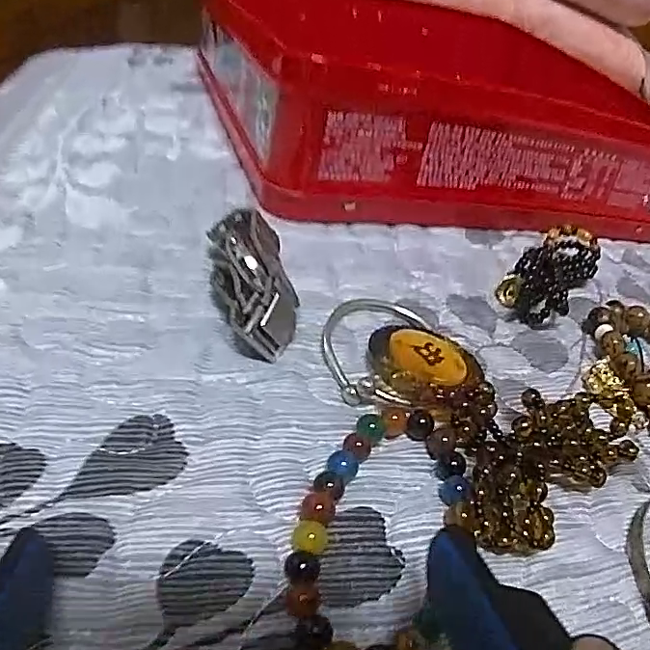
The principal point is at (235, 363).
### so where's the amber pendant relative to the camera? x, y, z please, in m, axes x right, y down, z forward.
[0.054, -0.005, 0.170]

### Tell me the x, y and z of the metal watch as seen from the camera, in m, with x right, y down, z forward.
[0.004, -0.026, 0.176]

